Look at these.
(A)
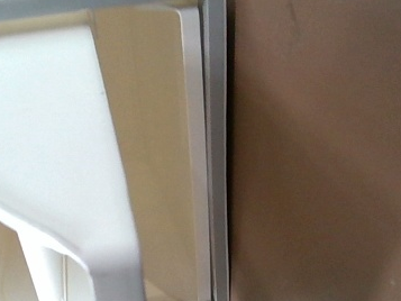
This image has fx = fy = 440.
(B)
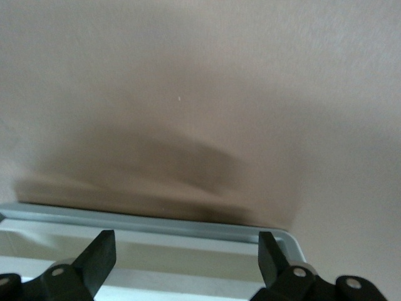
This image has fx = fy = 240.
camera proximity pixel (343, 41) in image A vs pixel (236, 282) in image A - pixel (343, 41) in image A
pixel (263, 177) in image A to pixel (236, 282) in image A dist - 12 cm
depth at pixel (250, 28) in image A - 26 cm
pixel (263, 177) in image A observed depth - 27 cm
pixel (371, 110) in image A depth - 16 cm
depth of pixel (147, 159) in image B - 20 cm
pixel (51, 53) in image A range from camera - 21 cm
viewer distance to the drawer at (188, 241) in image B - 22 cm
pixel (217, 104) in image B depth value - 18 cm
